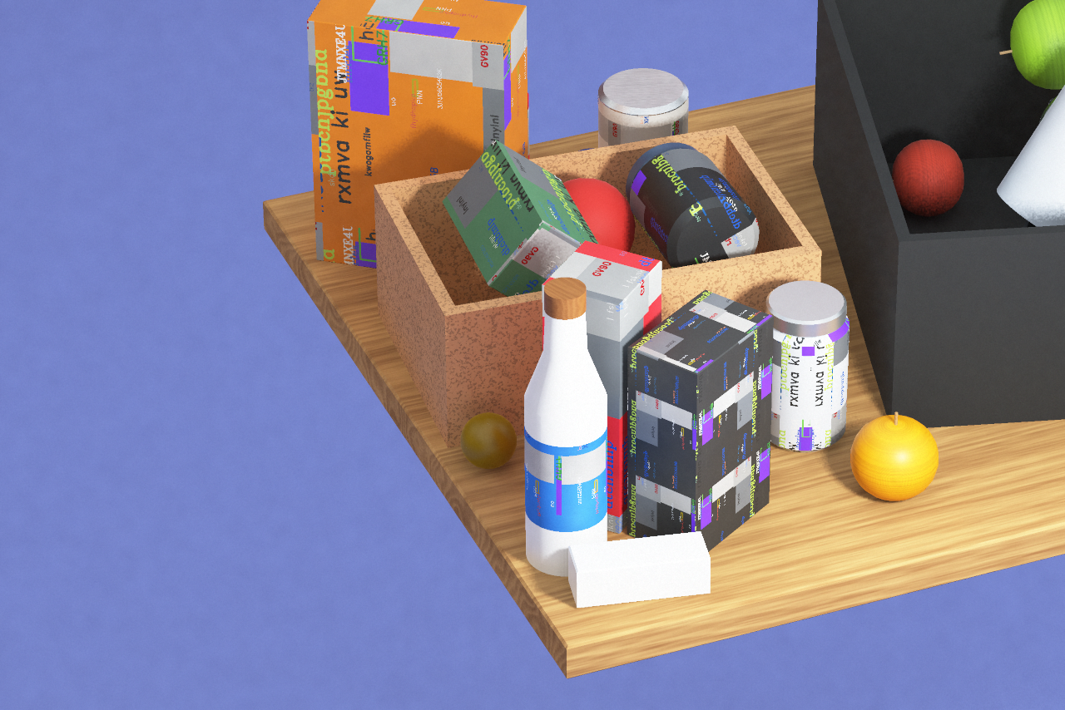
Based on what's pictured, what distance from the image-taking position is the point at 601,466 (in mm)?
3238

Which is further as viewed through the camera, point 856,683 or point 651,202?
point 856,683

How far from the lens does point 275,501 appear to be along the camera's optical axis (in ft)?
15.964

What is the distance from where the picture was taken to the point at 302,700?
14.993 feet

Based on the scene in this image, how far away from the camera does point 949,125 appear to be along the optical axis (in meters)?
3.744

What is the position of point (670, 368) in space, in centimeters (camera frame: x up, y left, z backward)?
(-1.0, -9.9, -320.9)

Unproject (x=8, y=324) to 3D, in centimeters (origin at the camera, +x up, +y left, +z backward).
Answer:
(3.5, 60.5, -516.8)

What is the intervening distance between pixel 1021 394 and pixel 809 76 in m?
2.244

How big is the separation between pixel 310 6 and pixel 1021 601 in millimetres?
1535

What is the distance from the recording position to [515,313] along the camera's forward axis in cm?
336.7

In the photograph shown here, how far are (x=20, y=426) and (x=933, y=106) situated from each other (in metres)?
1.578

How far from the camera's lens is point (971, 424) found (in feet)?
11.268

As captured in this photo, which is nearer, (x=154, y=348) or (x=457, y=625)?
(x=457, y=625)

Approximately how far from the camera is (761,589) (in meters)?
3.260

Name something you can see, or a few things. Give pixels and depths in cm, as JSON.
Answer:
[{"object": "block", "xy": [639, 569], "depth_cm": 323.1}]

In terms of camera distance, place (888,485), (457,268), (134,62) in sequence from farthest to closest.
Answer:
(134,62), (457,268), (888,485)

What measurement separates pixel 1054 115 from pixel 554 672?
4.284ft

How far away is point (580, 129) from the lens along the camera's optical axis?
217.74 inches
